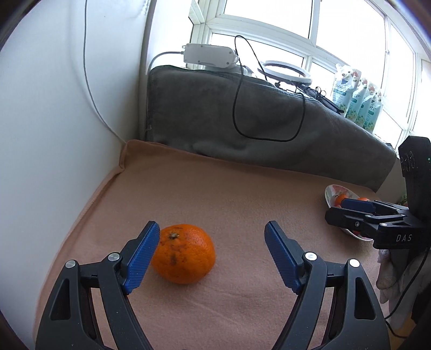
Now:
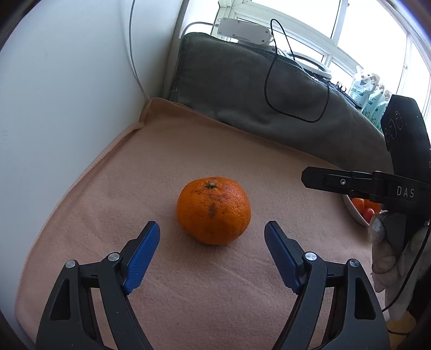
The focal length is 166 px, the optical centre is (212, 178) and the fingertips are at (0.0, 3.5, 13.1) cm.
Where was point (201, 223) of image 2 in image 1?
[166, 270]
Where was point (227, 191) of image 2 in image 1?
[187, 240]
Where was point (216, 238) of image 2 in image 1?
[182, 280]
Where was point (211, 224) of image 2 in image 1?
[174, 270]
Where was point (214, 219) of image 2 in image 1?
[176, 266]
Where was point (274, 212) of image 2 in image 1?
[248, 244]
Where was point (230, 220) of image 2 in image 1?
[191, 266]
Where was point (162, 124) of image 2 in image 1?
[140, 165]
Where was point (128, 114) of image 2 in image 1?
[106, 161]
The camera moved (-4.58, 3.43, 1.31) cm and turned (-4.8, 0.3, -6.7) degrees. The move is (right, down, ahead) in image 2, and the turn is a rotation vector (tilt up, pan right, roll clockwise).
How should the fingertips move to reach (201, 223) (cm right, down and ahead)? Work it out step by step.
Match in image 1: (166, 270)
Lens distortion: too large to triangulate
Estimated depth ≈ 13.4 cm
Right of the camera = (x − centre x) × depth / focal length = (201 − 212) × 13.4 / 166 = -0.9 cm
Down from the camera = (y − centre y) × depth / focal length = (223 − 178) × 13.4 / 166 = 3.6 cm
From the fingertips = (right, down, depth) − fingertips = (-0.9, 3.6, 13.4) − (0.0, 3.5, 13.1) = (-0.9, 0.1, 0.3) cm
Would the fingertips close on that exact spot? yes
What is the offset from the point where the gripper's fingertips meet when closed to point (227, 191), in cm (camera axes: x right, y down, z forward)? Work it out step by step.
Match in image 1: (187, 240)
Lens distortion: small
With the camera's turn undone = (187, 240) rotated by (4.8, -0.3, 6.7) degrees = (181, 221)
Shift in x = 181 − 227 = -46 px
Pixels from centre = 181 − 212 = -31 px
Depth = (focal length × move right − pixels from centre × move ahead) / shift = (166 × (-4.58) − (-31) × 1.31) / (-46) = (-760.28 − (-40.61)) / (-46) = -719.67 / (-46) = 15.6 cm
Right of the camera = (x − centre x) × depth / focal length = (227 − 212) × 15.6 / 166 = 1.4 cm
Down from the camera = (y − centre y) × depth / focal length = (191 − 178) × 15.6 / 166 = 1.2 cm
From the fingertips = (right, down, depth) − fingertips = (1.4, 1.2, 15.6) − (0.0, 3.5, 13.1) = (1.4, -2.3, 2.5) cm
Would the fingertips close on that exact spot? no
